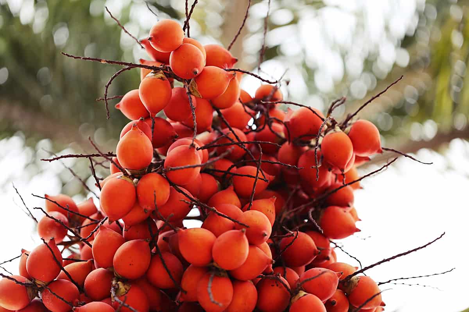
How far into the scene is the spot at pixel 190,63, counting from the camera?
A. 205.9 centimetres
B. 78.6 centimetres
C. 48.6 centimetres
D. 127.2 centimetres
C
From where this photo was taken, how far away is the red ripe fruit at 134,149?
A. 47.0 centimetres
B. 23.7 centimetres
A
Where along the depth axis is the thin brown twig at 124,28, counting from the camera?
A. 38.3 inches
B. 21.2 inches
B
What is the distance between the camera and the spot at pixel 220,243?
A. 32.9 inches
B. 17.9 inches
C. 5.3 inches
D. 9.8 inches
B
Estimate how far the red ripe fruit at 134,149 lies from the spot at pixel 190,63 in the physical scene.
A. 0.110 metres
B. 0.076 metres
B
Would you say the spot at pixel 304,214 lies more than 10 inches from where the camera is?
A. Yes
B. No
A
